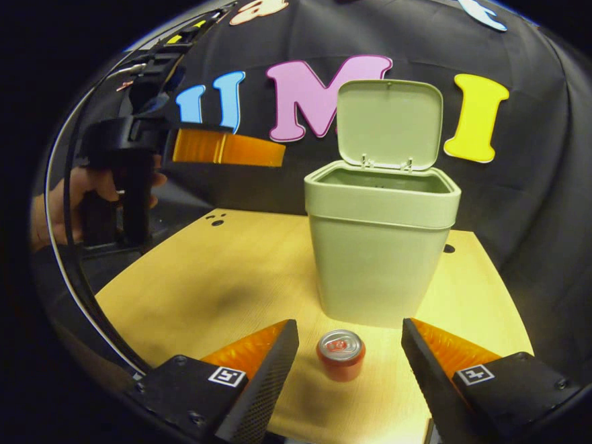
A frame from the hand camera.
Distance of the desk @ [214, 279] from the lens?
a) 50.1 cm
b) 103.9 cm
a) 50.1 cm
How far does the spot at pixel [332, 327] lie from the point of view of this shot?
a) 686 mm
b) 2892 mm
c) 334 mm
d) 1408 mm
c) 334 mm
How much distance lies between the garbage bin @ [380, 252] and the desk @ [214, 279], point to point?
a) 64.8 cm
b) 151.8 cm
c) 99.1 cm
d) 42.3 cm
d) 42.3 cm
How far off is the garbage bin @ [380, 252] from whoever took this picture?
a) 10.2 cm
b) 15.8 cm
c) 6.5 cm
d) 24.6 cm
d) 24.6 cm
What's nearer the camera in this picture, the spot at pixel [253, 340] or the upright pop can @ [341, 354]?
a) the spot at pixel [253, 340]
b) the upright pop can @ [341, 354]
a) the spot at pixel [253, 340]
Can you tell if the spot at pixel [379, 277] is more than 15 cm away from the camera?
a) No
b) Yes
b) Yes
